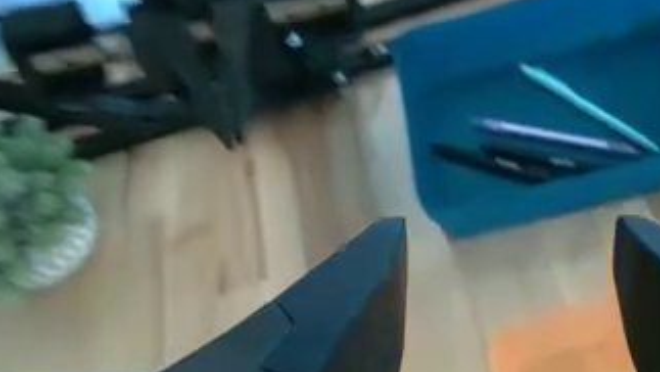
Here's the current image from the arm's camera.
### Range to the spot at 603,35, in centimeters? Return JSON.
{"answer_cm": 57}

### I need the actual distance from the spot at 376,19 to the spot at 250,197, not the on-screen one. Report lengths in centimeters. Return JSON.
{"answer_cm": 21}

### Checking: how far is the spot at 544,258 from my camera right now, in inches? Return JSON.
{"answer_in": 20}

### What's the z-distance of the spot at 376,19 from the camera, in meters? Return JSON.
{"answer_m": 0.66}

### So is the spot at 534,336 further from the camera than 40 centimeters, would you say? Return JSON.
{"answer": true}

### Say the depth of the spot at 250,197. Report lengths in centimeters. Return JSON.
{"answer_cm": 62}

